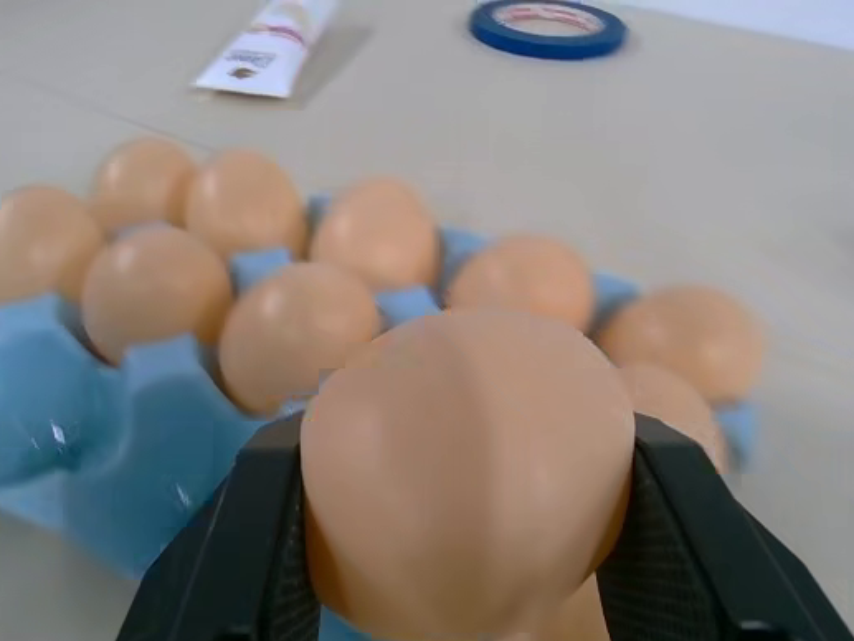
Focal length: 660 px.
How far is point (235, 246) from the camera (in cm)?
20.4
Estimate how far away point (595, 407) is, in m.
0.078
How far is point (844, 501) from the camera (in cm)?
18.3
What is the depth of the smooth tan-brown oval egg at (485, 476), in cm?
7.7
